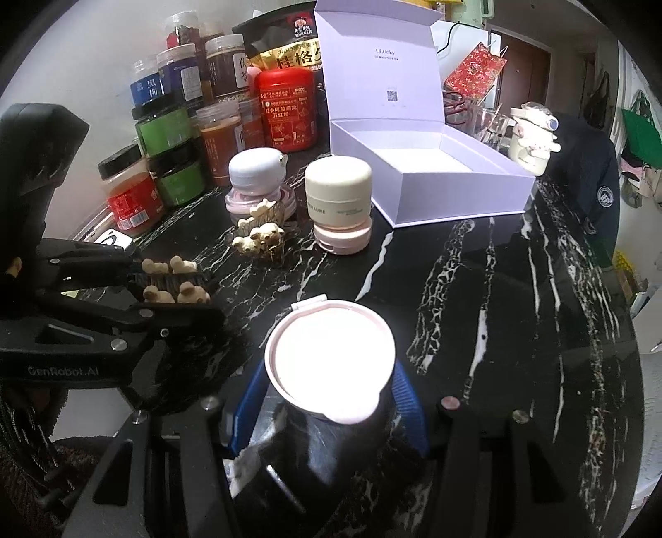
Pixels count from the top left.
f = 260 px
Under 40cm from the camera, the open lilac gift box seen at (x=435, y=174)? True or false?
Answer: True.
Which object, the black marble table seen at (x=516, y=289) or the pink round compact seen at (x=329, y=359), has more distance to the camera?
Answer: The black marble table.
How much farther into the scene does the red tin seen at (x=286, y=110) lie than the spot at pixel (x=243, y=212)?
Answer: About 12.4cm.
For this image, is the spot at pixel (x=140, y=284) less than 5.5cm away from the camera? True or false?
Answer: False.
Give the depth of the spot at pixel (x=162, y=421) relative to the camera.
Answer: About 6.6cm.
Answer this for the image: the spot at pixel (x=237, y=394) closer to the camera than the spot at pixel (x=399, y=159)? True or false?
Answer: True.
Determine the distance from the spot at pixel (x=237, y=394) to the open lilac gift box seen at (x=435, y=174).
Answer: About 22.8cm.
